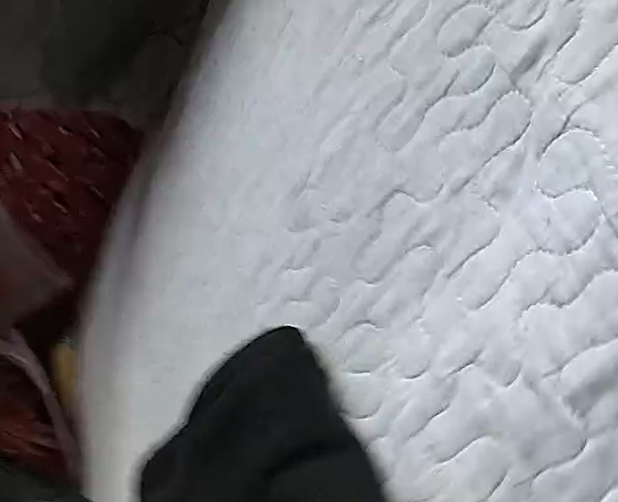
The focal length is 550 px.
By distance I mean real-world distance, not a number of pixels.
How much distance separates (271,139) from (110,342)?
0.388 meters

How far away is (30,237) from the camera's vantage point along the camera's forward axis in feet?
2.259

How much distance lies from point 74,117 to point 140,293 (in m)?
0.244

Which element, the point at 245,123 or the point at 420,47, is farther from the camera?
the point at 245,123

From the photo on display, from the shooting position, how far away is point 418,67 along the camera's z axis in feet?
0.603

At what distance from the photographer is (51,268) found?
2.351 feet

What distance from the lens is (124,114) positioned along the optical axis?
49.7cm

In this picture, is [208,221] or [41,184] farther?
[41,184]

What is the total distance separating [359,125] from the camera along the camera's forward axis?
0.708 feet

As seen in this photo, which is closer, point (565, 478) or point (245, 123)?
point (565, 478)

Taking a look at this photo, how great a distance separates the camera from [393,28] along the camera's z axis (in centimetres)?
20.2

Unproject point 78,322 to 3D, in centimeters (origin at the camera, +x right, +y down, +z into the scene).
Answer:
(-35.7, 9.9, 80.2)

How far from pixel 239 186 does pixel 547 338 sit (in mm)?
230

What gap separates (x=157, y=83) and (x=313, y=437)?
0.390 m

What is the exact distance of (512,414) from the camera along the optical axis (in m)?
0.122

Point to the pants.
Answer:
[270, 442]

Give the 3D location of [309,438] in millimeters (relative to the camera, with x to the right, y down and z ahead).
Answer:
(0, 63, 181)

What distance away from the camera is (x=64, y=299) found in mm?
764
